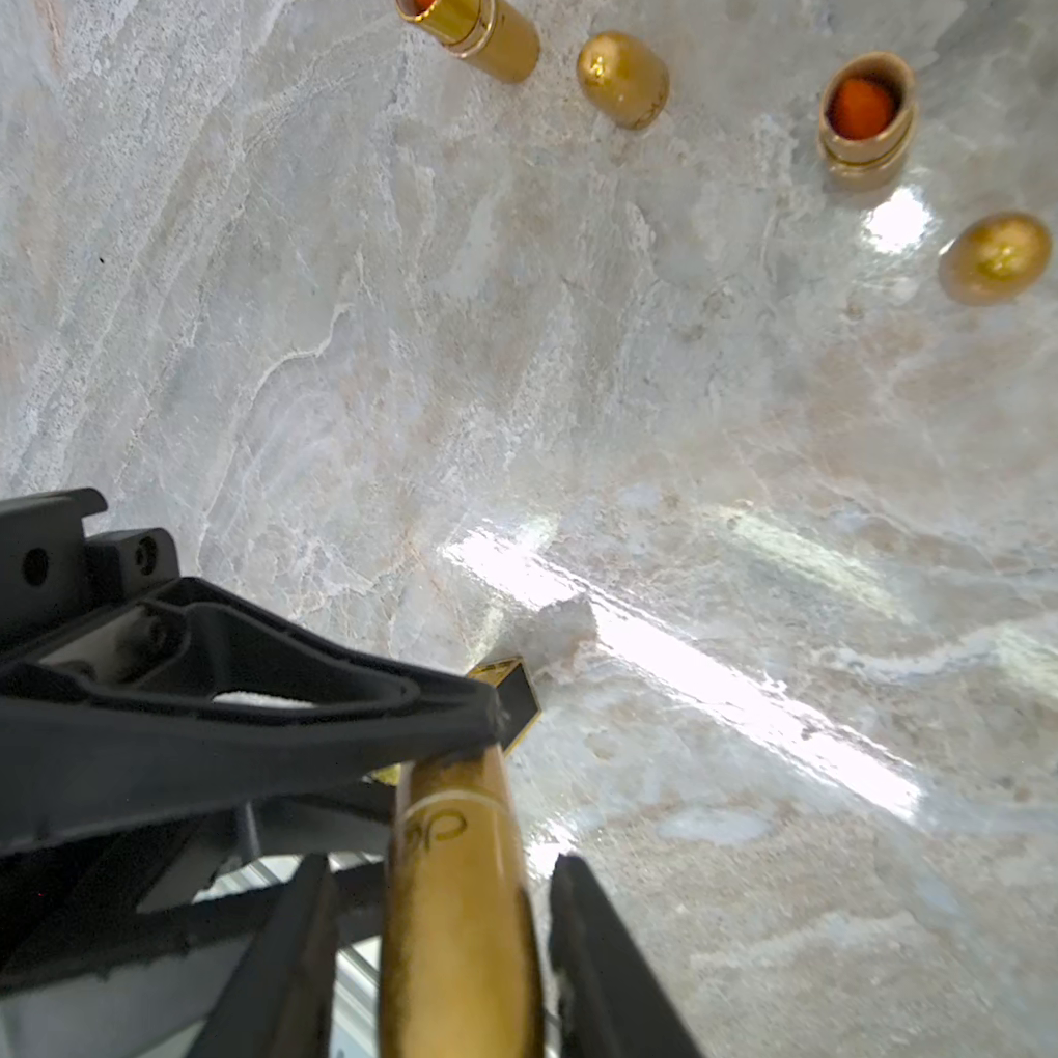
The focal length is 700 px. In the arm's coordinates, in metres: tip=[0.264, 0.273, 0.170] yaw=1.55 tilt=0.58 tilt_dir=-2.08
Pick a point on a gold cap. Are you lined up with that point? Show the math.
Gold cap: at (623, 74)
Going straight down, the gripper lands at: (702, 569)
Error right in the image ≈ -0.023 m
Error up in the image ≈ 0.134 m
Image right, in the arm's axes = (cos(yaw), sin(yaw)) = (cos(1.55), sin(1.55)) = (0.021, 1.000)
Image up, in the arm's axes = (-sin(yaw), cos(yaw)) = (-1.000, 0.021)
Move = error right × image right + error up × image up = -0.023 × (0.021, 1.000) + 0.134 × (-1.000, 0.021) = (-0.134, -0.020) m
New position = tip + move = (0.264, 0.273) + (-0.134, -0.020) = (0.130, 0.253) m
Length of the move = √((-0.134)² + (-0.020)²) = 0.135 m
Lined up (within 0.02 m)? 0.135 ≥ 0.02, so no
